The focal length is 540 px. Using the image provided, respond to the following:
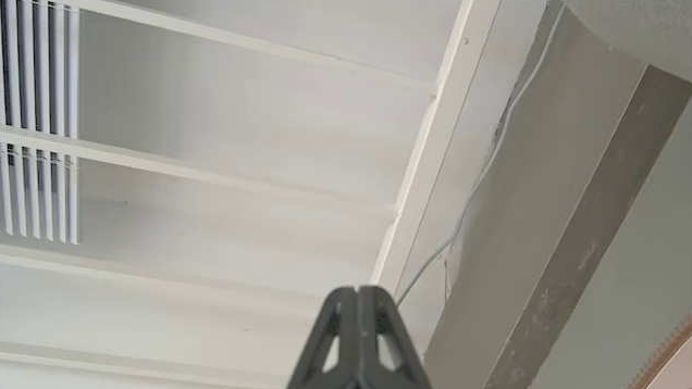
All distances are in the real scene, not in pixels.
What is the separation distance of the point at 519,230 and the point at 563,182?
112mm

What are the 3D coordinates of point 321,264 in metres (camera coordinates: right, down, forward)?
(-0.050, 0.151, 1.119)

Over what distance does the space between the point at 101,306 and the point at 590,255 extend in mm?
827

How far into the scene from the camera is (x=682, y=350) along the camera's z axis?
40.2 centimetres

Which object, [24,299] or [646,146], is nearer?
[646,146]

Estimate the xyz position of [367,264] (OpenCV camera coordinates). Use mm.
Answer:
(46, 150, 1117)

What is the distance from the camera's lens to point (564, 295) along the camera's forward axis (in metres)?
0.740

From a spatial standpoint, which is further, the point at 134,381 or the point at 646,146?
the point at 134,381

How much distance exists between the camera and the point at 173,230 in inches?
41.31

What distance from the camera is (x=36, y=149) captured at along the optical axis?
73.8 centimetres

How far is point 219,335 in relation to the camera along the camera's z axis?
0.994 meters

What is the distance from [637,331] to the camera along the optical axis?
629 mm

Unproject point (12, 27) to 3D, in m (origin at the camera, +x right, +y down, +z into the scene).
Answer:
(-0.433, -0.216, 0.710)

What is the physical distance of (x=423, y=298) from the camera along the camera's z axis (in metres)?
1.080

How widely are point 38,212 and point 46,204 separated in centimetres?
2.2

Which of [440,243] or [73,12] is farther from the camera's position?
[440,243]

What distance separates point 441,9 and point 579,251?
485 mm

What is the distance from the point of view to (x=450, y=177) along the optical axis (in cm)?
101.7

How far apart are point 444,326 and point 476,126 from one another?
0.376m

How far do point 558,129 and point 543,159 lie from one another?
47 mm

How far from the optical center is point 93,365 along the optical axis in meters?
0.899
